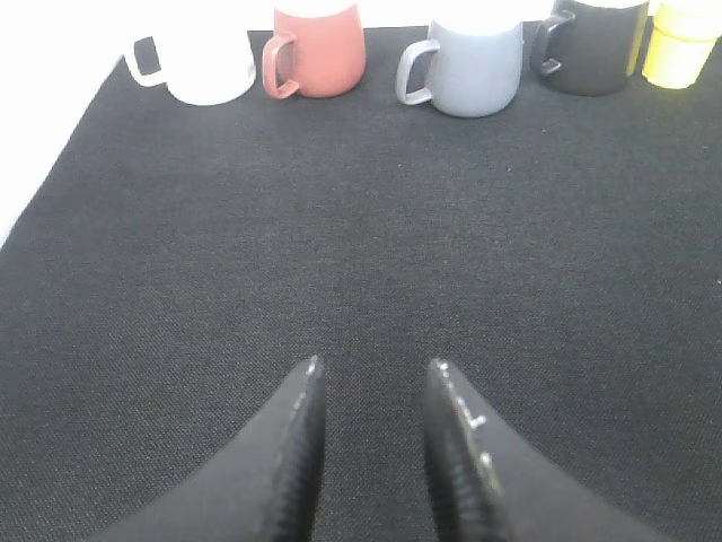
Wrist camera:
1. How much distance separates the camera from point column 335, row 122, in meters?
Approx. 0.517 meters.
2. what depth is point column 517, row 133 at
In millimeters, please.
Approx. 490 millimeters.
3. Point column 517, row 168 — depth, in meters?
Approx. 0.455 meters.
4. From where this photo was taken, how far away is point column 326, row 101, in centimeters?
Approx. 54.5 centimeters.
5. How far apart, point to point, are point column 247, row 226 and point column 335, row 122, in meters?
Approx. 0.155 meters.
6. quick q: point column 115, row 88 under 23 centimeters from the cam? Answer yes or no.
No.
